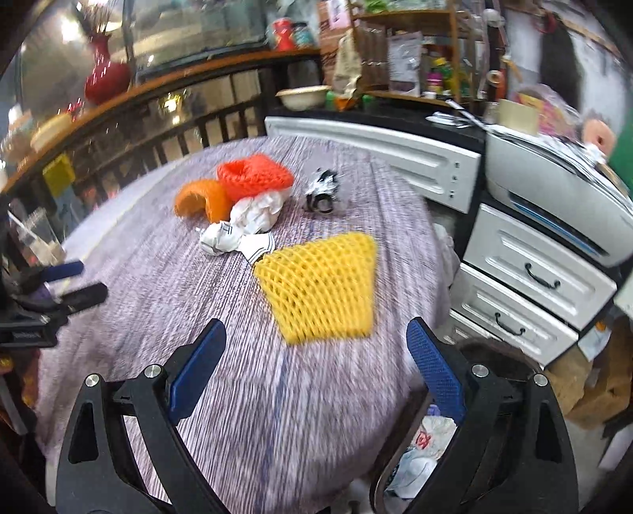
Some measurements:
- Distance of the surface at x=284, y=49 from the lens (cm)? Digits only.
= 74.4
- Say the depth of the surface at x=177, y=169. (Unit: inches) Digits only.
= 20.5
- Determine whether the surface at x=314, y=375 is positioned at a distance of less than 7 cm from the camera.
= no
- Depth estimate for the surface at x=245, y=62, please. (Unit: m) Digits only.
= 0.694
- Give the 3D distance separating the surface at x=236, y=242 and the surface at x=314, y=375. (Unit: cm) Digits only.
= 15.3
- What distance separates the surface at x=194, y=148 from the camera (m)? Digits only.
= 1.235
